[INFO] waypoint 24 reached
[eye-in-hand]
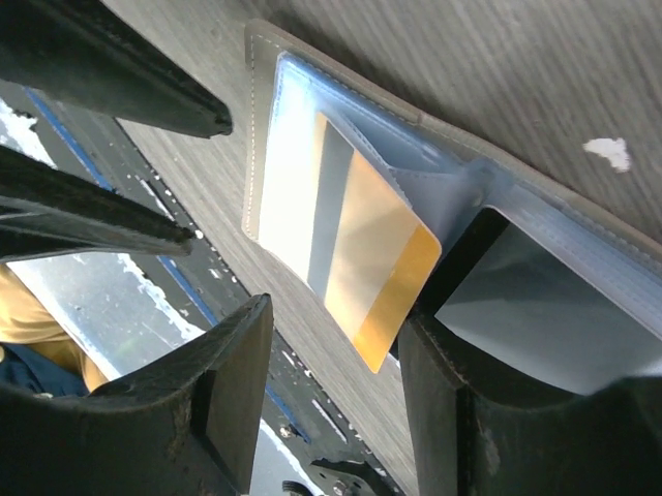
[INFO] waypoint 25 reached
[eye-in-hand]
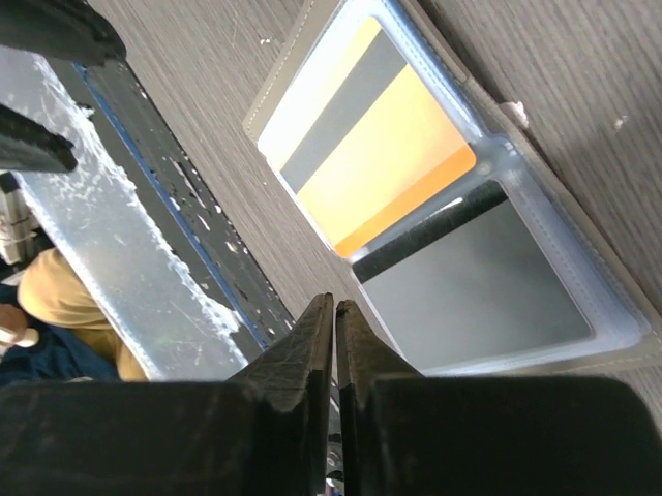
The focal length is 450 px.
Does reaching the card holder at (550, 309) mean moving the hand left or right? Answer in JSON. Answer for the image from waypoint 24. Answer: {"answer": "right"}
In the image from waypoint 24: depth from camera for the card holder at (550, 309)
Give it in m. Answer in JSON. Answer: {"answer_m": 0.128}
